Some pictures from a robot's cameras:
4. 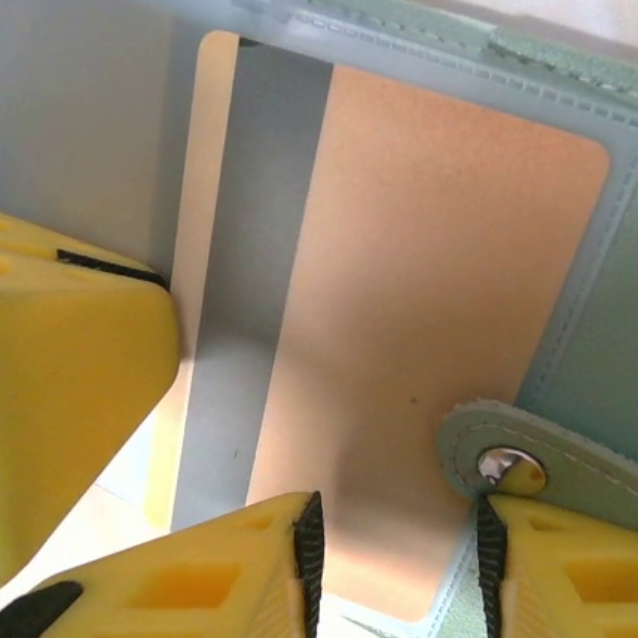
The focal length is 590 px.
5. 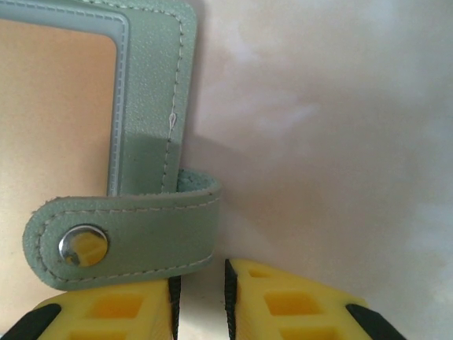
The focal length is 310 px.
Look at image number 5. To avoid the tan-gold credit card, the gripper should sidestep right.
